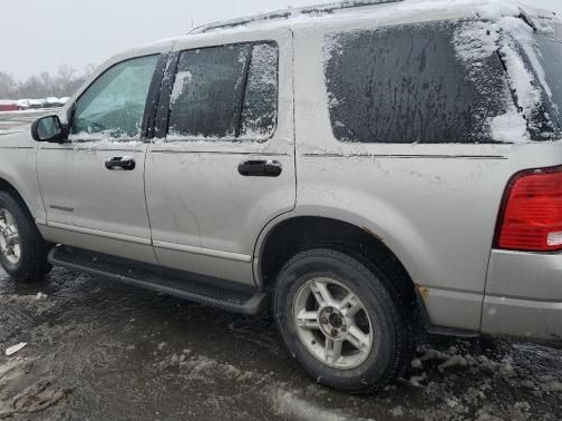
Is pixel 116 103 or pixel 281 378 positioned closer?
pixel 281 378

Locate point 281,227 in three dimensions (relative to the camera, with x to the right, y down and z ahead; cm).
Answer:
(0, 9, 285)

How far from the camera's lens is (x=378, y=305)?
252cm

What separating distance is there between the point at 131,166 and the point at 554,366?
2.77m

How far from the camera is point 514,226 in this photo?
2.12m

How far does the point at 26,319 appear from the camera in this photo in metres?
3.99

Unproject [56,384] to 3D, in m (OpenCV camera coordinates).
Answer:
(-1.28, 0.99, 3.09)

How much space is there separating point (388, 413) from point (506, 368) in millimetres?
793

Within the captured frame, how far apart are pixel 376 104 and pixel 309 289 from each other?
1034 millimetres

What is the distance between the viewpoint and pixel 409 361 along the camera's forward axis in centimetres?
265

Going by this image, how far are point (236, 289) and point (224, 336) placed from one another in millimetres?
496

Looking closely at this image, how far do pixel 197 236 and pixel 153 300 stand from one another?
4.08 ft

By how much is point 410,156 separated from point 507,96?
466mm

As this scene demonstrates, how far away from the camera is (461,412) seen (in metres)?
2.56

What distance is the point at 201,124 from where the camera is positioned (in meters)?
3.12

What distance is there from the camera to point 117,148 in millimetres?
3494

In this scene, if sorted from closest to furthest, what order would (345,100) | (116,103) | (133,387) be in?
(345,100)
(133,387)
(116,103)

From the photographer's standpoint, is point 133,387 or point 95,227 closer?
point 133,387

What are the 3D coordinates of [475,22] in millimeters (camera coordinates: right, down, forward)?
(835, -807, 2214)

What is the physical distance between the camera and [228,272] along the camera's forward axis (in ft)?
10.3

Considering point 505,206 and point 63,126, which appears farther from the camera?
point 63,126

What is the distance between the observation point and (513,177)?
2.07 metres

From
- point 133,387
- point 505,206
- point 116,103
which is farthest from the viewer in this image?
point 116,103
